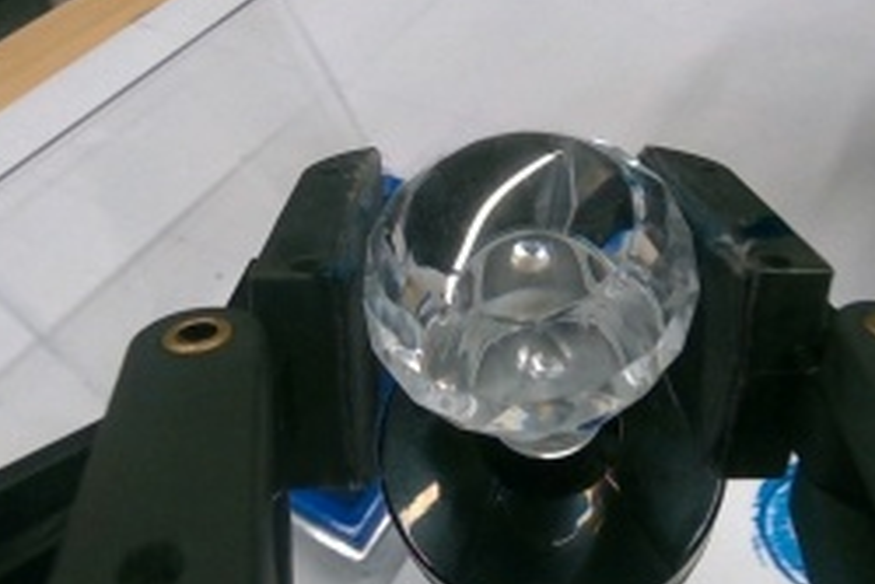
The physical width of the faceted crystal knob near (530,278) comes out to 0.041 m.
